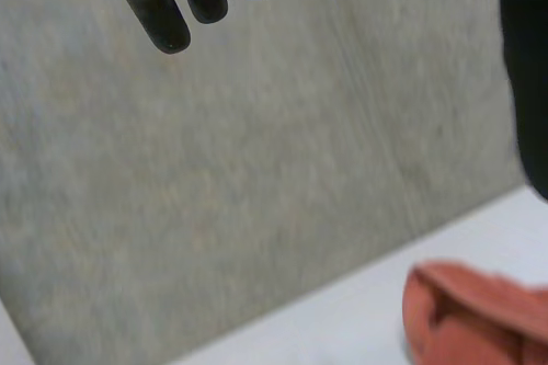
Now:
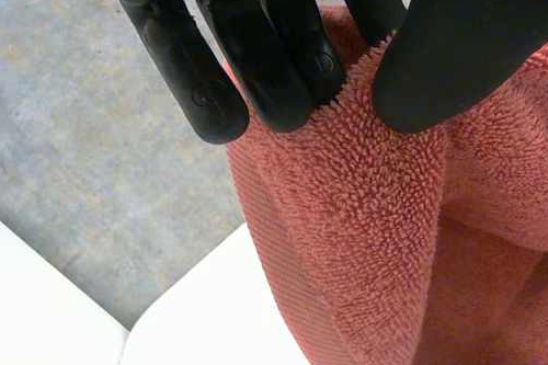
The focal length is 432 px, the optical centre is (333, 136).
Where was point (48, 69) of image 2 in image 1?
[91, 116]
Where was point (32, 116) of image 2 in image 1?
[56, 158]
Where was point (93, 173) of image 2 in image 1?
[96, 234]
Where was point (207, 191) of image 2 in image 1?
[207, 285]
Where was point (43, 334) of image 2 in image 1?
out of view
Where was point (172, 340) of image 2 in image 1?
out of view
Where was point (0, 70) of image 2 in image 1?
[43, 105]
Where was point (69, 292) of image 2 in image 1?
[19, 363]
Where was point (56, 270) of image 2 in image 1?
[16, 331]
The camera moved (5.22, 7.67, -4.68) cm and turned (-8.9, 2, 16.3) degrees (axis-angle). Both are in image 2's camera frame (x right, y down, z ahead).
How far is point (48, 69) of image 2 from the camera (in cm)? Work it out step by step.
In image 1: (91, 116)
Lens distortion: small
Corrected for the turn = (91, 116) rotated by (8.9, -2, -16.3) degrees = (64, 121)
Shift in y = 121 − 69 = 52 px
Pixels from centre = 121 − 136 = -15 px
Depth = (focal length × move down − pixels from centre × move ahead) / shift = (432 × 7.67 − (-15) × (-4.68)) / 52 = (3313.44 − 70.2) / 52 = 3243.24 / 52 = 62.4 cm
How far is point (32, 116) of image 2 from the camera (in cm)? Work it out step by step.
In image 1: (56, 158)
Lens distortion: small
Corrected for the turn = (56, 158) rotated by (8.9, -2, -16.3) degrees = (46, 172)
Shift in y = 172 − 116 = 56 px
Pixels from centre = 172 − 136 = 36 px
Depth = (focal length × move down − pixels from centre × move ahead) / shift = (432 × 7.67 − 36 × (-4.68)) / 56 = (3313.44 − (-168.48)) / 56 = 3481.92 / 56 = 62.2 cm
